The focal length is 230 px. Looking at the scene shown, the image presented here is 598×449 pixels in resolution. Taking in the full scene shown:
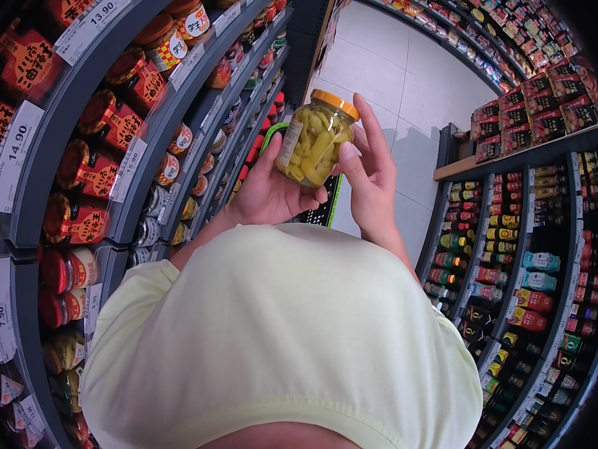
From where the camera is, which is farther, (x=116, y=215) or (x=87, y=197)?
(x=116, y=215)

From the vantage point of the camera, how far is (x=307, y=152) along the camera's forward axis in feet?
0.68

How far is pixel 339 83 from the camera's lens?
151.0 cm

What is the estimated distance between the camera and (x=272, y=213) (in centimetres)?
28.4

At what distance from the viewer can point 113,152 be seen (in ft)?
0.75

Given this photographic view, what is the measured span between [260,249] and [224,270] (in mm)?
37

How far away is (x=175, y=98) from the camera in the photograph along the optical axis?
0.973 ft

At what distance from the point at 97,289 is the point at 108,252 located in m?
0.07

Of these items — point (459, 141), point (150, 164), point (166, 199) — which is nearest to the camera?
point (150, 164)

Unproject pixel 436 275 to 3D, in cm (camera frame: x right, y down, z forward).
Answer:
(93.0, 32.9, 130.6)

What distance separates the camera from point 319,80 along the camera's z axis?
1490mm

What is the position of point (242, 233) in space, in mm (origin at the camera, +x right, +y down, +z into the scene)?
(-54, 8, 213)

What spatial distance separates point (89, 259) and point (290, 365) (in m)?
0.33

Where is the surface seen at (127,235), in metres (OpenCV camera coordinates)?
(-0.273, 0.017, 0.291)

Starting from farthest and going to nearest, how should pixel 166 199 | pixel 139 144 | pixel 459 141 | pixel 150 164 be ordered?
pixel 459 141, pixel 166 199, pixel 150 164, pixel 139 144

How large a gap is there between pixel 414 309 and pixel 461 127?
100.02 inches

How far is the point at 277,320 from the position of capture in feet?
0.52

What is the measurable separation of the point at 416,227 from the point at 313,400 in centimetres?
171.5

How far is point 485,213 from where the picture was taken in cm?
104.9

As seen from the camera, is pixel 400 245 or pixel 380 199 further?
pixel 400 245

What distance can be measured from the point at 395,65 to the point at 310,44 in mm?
1457

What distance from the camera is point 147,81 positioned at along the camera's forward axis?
0.22 metres
